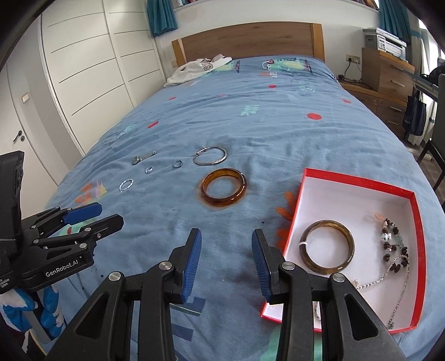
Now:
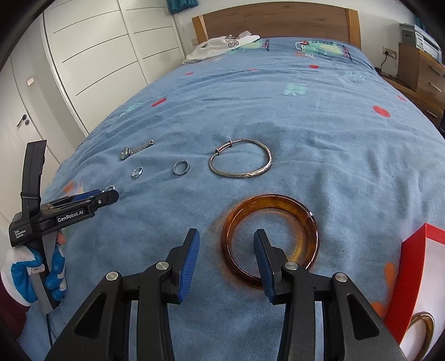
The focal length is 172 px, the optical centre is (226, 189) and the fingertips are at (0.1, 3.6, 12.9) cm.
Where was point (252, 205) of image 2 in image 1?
[214, 174]
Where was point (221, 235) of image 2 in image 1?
[201, 188]
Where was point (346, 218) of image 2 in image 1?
[262, 175]
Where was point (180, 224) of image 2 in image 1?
[179, 187]
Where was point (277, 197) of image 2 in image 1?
[226, 169]
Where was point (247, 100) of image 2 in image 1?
[214, 122]
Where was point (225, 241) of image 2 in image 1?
[203, 188]
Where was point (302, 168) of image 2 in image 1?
[241, 156]
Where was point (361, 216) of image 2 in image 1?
[272, 174]
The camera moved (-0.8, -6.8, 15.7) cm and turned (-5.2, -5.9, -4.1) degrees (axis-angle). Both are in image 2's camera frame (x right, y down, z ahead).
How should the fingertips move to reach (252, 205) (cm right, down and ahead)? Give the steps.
Match in image 1: (214, 174)
Lens distortion: small
Corrected for the turn = (214, 174) rotated by (5.2, 5.9, 4.1) degrees = (233, 158)
Parallax in y = 158 - 205 = -47 px
Pixels from centre = 158 - 189 = -31 px
Depth = (focal length * move down - pixels from centre * move ahead) / parallax = (172 * (-6.8) - (-31) * 15.7) / (-47) = (-1169.6 - (-486.7)) / (-47) = -682.9 / (-47) = 14.5 cm
Right of the camera = (x - centre x) * depth / focal length = (252 - 226) * 14.5 / 172 = 2.2 cm
Down from the camera = (y - centre y) * depth / focal length = (205 - 189) * 14.5 / 172 = 1.3 cm
Offset = (right, down, depth) - fingertips = (2.2, 1.3, 14.5) - (0.1, 3.6, 12.9) = (2.1, -2.3, 1.6) cm
Would the fingertips close on that exact spot? no
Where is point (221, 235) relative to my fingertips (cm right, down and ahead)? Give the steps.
Match in image 1: (201, 188)
Lens distortion: small
Corrected for the turn = (201, 188) rotated by (5.2, 5.9, 4.1) degrees = (219, 171)
Parallax in y = 171 - 235 = -64 px
Pixels from centre = 171 - 189 = -18 px
Depth = (focal length * move down - pixels from centre * move ahead) / parallax = (172 * (-6.8) - (-18) * 15.7) / (-64) = (-1169.6 - (-282.6)) / (-64) = -887 / (-64) = 13.9 cm
Right of the camera = (x - centre x) * depth / focal length = (221 - 226) * 13.9 / 172 = -0.4 cm
Down from the camera = (y - centre y) * depth / focal length = (235 - 189) * 13.9 / 172 = 3.7 cm
Offset = (right, down, depth) - fingertips = (-0.4, 3.7, 13.9) - (0.1, 3.6, 12.9) = (-0.5, 0.1, 1.0) cm
Would the fingertips close on that exact spot? maybe
